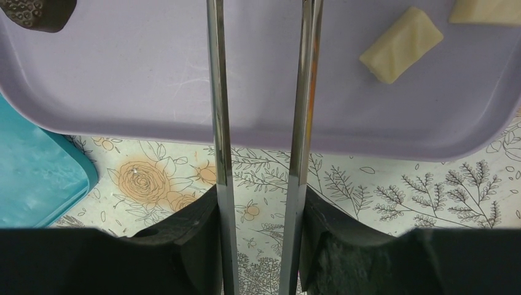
**Question:** Compute the depth of the flowery table cover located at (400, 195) in camera coordinates. Spell it out.
**Answer:** one hundred ninety-seven millimetres

**Question:** Compute the depth of the blue lid in camera coordinates. Spell it out.
**Answer:** two hundred three millimetres

**Question:** Compute the depth of the purple tray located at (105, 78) in camera coordinates. Spell it out.
**Answer:** one hundred sixty-six millimetres

**Question:** For alignment with the blue lid, what lateral step should the arm take? Spell it out.
**Answer:** one hundred sixty-five millimetres left

**Question:** What is the lateral distance, with direction, from the gripper tips to the purple tray? Spell it out.
**Answer:** ninety-eight millimetres left

**Question:** Where is the flowery table cover left-right relative to the gripper fingers, and how far? Spell it out.
**Answer:** one hundred four millimetres right

